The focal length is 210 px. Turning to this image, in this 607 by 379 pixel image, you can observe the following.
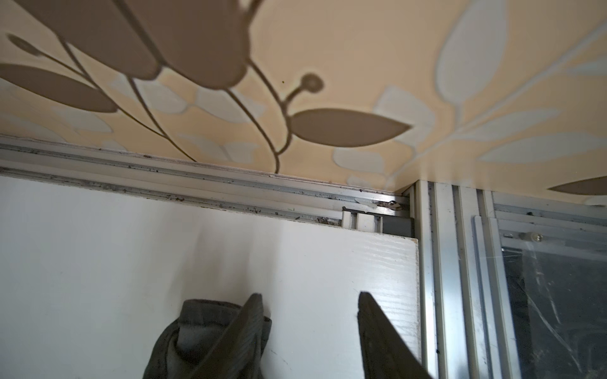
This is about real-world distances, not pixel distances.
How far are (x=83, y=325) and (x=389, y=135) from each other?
1.119 feet

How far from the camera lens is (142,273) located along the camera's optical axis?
0.226m

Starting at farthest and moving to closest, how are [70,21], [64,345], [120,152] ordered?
1. [120,152]
2. [64,345]
3. [70,21]

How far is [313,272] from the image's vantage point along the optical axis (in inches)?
9.01

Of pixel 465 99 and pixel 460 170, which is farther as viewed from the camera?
pixel 460 170

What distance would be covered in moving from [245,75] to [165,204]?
182 millimetres

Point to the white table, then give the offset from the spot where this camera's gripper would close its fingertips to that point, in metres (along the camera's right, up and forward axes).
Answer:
(98, 262), offset (-0.225, -0.029, 0.135)

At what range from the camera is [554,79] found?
12.6 centimetres

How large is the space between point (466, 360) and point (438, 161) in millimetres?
181

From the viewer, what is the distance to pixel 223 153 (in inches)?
10.49

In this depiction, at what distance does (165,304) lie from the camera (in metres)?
0.217

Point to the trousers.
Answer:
(183,338)

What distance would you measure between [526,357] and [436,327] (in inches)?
3.22

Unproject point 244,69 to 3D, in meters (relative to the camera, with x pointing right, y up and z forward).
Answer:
(-0.045, 0.078, 0.154)

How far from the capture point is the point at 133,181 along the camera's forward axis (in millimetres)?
283

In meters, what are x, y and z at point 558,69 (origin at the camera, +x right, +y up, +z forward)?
(0.143, 0.061, 0.121)

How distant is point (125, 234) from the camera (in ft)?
0.786

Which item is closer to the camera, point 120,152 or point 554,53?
point 554,53

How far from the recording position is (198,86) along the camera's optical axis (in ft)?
0.573
